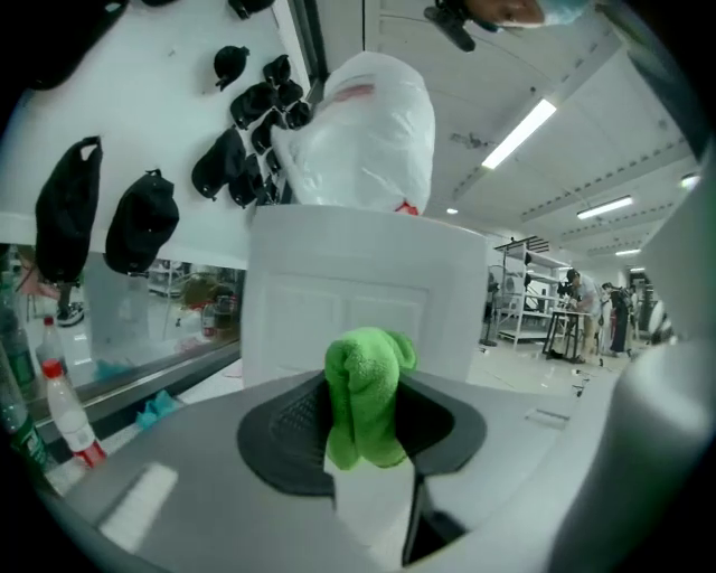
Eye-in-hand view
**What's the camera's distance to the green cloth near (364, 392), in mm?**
81 mm

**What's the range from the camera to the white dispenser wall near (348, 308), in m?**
0.164 m

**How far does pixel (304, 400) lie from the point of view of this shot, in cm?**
7.0 cm

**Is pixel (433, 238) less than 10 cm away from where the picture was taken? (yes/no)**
no

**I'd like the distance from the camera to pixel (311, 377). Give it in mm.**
89 mm

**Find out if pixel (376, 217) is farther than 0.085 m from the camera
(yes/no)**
yes

